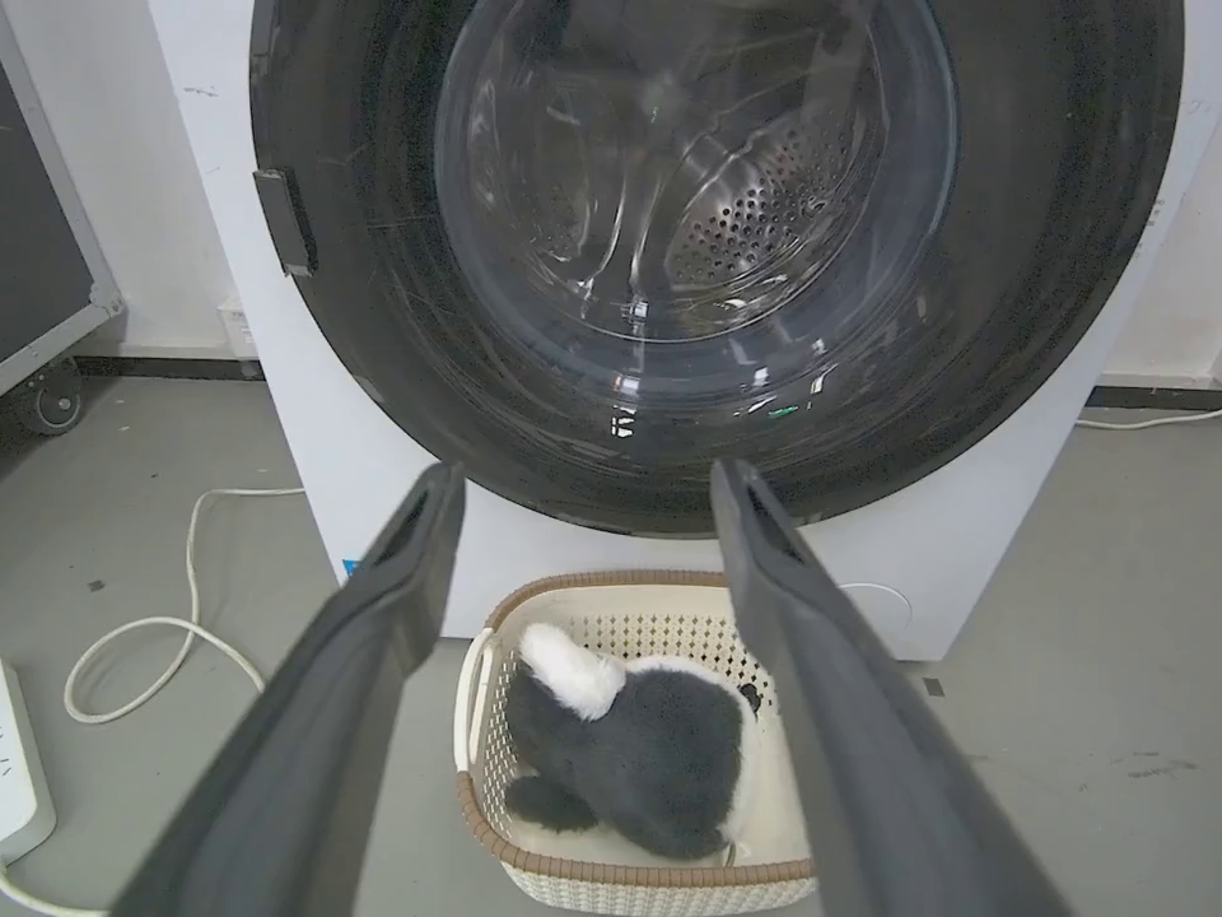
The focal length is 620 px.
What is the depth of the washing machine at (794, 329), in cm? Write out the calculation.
Physical size: about 59.4 cm
Endpoints: (251, 329), (1118, 329)
Apparent size = 1118 - 251 = 867 px
Distance from the camera = focal length * physical size / apparent size = 620 * 59.4 / 867 = 42.5 cm
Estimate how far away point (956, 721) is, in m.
0.604
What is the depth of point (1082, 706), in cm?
61.3
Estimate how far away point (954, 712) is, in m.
0.610
